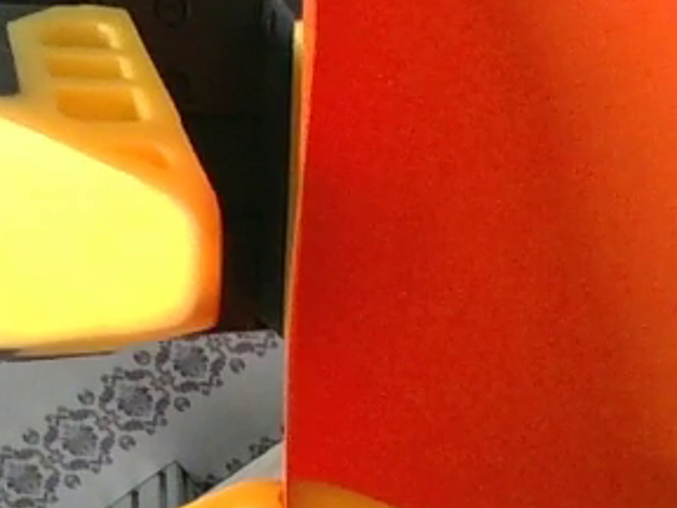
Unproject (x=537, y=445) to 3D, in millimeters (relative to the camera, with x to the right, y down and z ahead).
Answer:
(25, 24, 120)

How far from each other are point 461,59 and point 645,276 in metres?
0.035

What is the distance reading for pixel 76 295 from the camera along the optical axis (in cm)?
10.7

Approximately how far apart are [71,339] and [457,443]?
0.049 meters

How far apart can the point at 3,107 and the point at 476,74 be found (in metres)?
0.056

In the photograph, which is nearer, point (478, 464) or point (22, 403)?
point (478, 464)

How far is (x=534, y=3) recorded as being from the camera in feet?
0.337

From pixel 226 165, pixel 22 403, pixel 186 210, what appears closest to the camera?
pixel 186 210

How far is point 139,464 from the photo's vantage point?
81.5 cm

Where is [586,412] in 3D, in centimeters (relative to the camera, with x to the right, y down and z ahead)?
(3.1, 2.0, 12.0)

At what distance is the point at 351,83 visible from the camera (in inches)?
4.06

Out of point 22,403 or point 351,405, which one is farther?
point 22,403

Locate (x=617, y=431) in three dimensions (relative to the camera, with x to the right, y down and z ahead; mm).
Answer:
(35, 22, 121)

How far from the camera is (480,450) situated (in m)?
0.120

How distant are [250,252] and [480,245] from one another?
8.3 cm

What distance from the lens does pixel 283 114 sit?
0.550ft

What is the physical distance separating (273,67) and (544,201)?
76mm

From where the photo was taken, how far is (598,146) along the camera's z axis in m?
0.109

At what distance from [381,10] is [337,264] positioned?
3.0 cm

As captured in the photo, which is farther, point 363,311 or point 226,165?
point 226,165

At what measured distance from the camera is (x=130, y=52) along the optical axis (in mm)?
133

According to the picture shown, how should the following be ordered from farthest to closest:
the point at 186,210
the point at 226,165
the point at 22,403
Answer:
the point at 22,403, the point at 226,165, the point at 186,210

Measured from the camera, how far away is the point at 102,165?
103 millimetres
